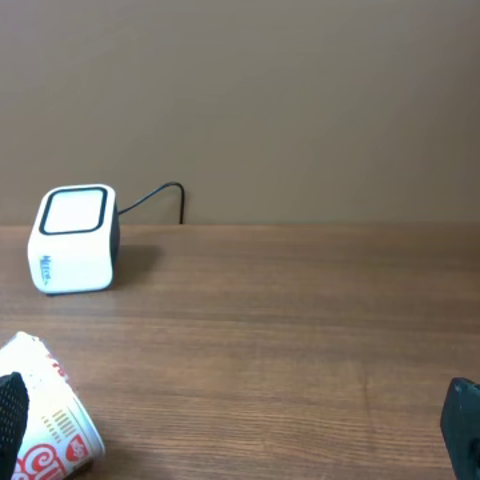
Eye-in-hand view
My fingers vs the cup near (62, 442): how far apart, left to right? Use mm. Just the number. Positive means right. -97
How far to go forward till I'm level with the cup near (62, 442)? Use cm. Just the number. 9.9
